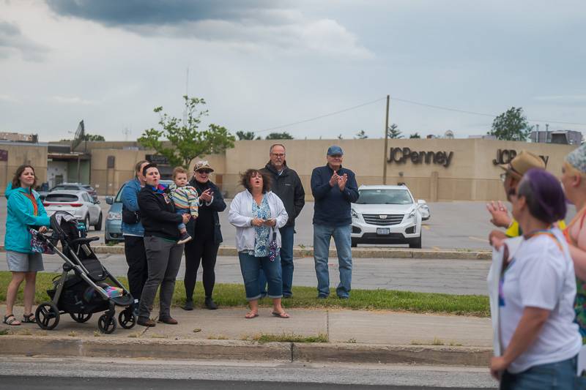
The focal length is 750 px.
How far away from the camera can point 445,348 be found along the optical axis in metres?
7.88

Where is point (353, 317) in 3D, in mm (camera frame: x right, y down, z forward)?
(755, 1528, 9398)

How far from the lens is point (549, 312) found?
11.2 ft

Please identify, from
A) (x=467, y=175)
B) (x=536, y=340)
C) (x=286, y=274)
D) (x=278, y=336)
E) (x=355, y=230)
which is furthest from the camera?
(x=467, y=175)

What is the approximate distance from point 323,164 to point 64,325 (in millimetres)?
60742

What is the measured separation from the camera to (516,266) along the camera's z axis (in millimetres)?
3479

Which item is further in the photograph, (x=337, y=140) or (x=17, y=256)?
(x=337, y=140)

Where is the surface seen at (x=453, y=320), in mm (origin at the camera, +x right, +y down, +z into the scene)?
(2017, 1571, 9438)

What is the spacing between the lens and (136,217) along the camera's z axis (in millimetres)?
9391

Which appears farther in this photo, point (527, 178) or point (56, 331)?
point (56, 331)

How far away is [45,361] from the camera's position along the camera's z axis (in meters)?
7.79

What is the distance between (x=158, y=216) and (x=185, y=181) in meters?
0.81

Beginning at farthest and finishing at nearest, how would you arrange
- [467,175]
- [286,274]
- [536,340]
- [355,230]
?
[467,175] → [355,230] → [286,274] → [536,340]

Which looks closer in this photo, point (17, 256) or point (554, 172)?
point (17, 256)

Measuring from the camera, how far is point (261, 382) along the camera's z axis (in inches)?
278

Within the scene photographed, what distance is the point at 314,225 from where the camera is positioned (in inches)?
424

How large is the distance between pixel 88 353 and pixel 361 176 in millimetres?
64482

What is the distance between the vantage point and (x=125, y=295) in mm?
8586

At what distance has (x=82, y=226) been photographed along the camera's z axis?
8812 mm

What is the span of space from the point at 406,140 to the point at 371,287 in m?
59.4

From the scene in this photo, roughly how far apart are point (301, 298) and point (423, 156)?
61147mm

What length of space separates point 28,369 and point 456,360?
4337 millimetres

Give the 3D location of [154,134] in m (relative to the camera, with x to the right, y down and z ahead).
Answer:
(-12.33, -5.43, 67.19)
